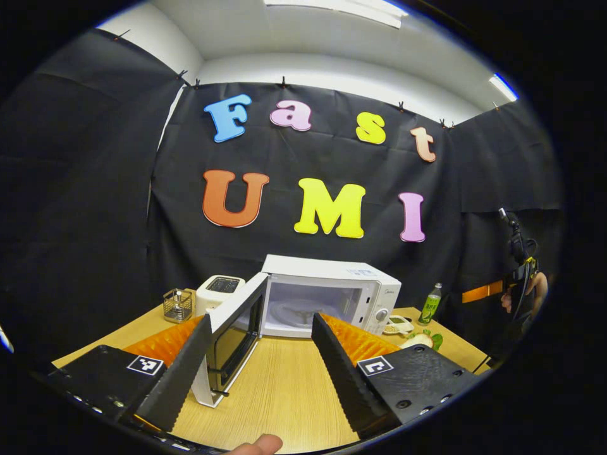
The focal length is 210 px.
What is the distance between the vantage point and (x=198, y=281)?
31.80 inches

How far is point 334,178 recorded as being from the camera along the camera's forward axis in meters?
0.948

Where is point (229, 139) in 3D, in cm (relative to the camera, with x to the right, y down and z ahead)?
(-34.6, -49.5, 86.0)

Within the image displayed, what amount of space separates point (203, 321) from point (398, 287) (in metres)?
0.517

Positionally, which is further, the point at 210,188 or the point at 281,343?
the point at 210,188

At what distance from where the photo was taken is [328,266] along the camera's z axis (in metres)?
0.620

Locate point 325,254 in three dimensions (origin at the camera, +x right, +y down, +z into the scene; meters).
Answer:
(0.101, 0.140, 0.903)

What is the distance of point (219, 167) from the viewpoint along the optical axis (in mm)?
845

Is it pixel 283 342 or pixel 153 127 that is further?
pixel 153 127

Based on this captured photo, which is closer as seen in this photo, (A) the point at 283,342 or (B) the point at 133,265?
(A) the point at 283,342

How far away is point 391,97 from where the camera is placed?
103.3cm

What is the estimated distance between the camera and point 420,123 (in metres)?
0.976

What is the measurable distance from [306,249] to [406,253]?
1.691ft

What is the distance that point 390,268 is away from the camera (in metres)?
0.914

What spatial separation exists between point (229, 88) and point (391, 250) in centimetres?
131.1

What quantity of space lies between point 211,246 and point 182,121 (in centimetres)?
77.1

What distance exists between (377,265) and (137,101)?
143.3cm

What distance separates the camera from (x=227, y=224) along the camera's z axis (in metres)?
0.834

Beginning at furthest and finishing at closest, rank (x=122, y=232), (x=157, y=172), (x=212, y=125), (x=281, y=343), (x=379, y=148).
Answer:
(x=379, y=148) → (x=212, y=125) → (x=157, y=172) → (x=122, y=232) → (x=281, y=343)

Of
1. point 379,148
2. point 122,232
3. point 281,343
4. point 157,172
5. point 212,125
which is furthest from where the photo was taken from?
point 379,148

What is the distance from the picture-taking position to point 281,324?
20.61 inches

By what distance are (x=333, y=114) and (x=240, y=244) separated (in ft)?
3.028

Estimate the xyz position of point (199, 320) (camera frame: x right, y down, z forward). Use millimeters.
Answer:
(-73, 78, 118)
